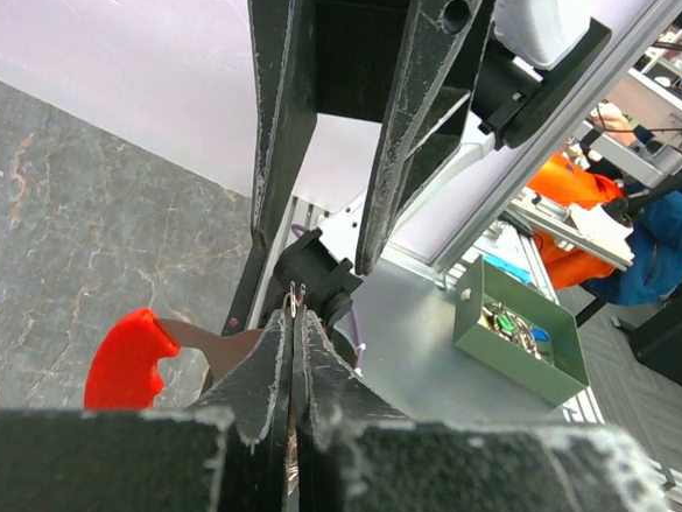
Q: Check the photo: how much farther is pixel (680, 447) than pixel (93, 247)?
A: Pixel (680, 447) is farther by 6.2 ft.
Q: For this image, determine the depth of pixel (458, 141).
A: Roughly 0.7 ft from the viewpoint.
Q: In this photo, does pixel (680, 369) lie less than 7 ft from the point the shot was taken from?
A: no
